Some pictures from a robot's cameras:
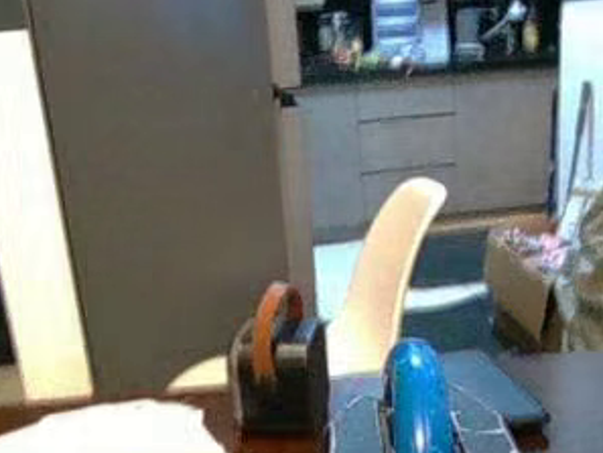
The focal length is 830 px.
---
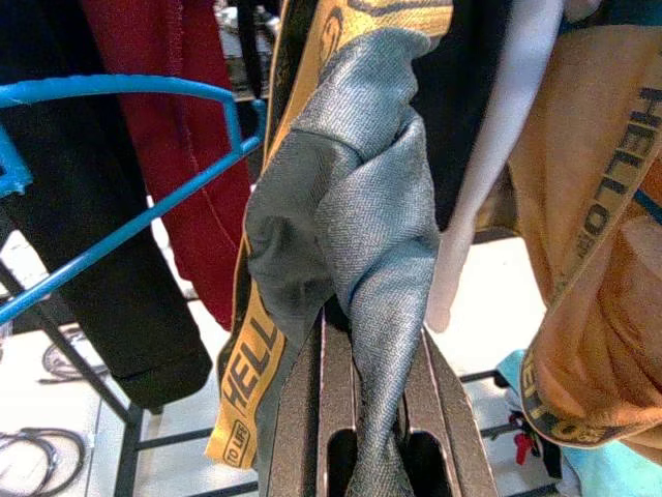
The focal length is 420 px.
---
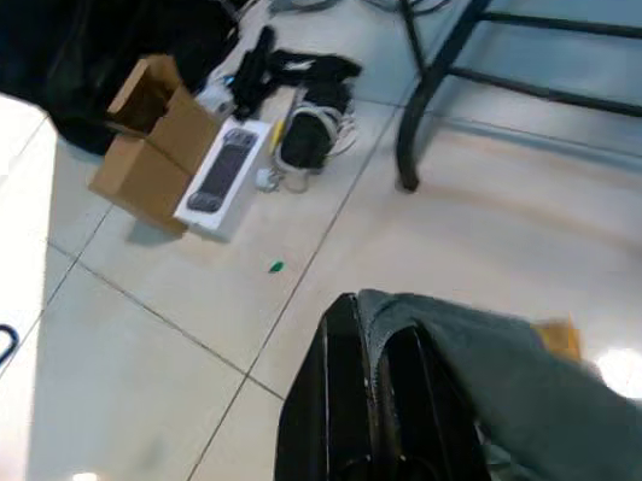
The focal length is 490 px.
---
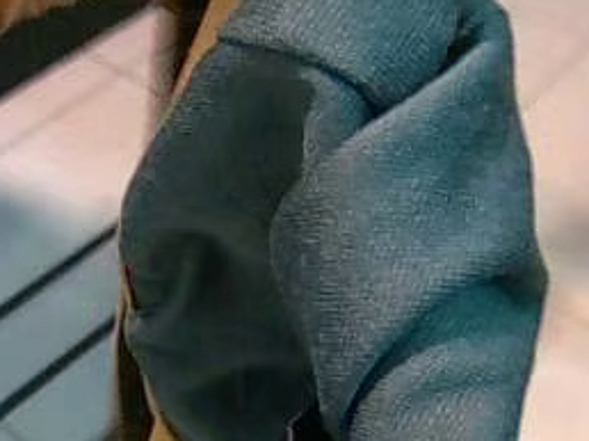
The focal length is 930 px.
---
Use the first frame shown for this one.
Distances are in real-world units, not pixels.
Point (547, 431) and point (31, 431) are 34.4 centimetres apart.
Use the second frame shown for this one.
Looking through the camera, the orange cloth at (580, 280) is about 26.6 centimetres away.
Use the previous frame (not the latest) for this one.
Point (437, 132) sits 87.6 centimetres from the camera.
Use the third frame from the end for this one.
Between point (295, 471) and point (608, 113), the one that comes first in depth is point (295, 471).
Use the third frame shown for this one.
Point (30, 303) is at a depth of 112.9 centimetres.
